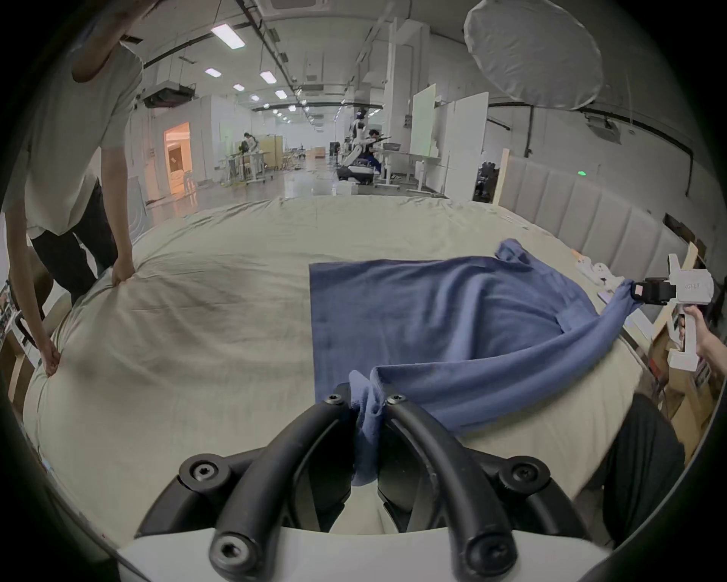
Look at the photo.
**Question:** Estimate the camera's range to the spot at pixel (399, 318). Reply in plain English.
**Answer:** In camera coordinates, the spot at pixel (399, 318) has a depth of 30.1 cm.

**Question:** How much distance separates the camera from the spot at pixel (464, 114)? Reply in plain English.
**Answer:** The spot at pixel (464, 114) lies at roughly 218.9 cm from the camera.

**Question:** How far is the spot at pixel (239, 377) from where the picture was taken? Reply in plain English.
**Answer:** From where the picture was taken, the spot at pixel (239, 377) is about 20.6 cm away.

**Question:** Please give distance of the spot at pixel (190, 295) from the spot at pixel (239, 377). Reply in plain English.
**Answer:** As the crow flies, the spot at pixel (190, 295) to the spot at pixel (239, 377) is 22.3 cm.

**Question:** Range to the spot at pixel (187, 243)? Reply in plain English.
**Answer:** Seen from the camera, the spot at pixel (187, 243) lies at a depth of 49.7 cm.

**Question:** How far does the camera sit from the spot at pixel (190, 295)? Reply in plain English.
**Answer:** The spot at pixel (190, 295) sits 31.1 cm from the camera.

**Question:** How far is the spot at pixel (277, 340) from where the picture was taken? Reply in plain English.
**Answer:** The camera sees the spot at pixel (277, 340) at a depth of 25.7 cm.

